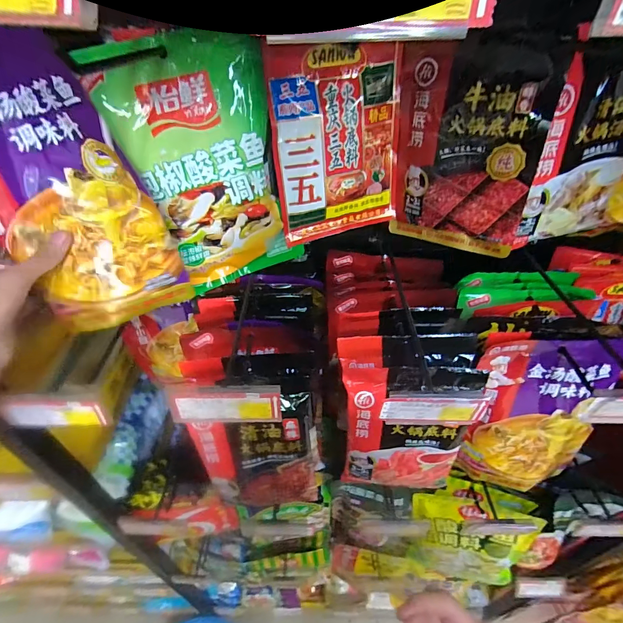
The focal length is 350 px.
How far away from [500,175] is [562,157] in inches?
3.41

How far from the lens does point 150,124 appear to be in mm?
322

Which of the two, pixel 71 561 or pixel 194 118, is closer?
pixel 194 118

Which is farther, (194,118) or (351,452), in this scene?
(351,452)

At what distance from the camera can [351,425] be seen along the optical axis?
1.416 ft

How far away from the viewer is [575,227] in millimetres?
464

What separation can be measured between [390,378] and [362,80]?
1.104 feet

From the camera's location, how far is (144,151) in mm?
332

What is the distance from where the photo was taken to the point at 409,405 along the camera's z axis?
0.316 metres

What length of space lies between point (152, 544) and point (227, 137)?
78.5cm

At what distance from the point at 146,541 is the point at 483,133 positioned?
894mm

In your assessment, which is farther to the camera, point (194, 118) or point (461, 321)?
point (461, 321)

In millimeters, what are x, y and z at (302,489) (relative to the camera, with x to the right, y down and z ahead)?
(-12, 239, 472)

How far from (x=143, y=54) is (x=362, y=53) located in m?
0.213

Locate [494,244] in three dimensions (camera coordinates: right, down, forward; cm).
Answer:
(22.1, -8.1, 42.6)

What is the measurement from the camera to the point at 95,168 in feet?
1.081

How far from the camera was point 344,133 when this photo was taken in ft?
1.304

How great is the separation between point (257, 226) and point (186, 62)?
0.162 meters

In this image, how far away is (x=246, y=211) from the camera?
0.388 m

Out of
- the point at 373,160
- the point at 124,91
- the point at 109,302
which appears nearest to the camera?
the point at 124,91

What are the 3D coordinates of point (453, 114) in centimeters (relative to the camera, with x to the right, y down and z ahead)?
(15.2, -21.3, 38.0)

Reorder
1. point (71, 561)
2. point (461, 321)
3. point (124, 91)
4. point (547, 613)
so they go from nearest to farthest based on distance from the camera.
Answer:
1. point (124, 91)
2. point (461, 321)
3. point (71, 561)
4. point (547, 613)

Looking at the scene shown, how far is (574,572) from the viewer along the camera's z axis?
2.564ft
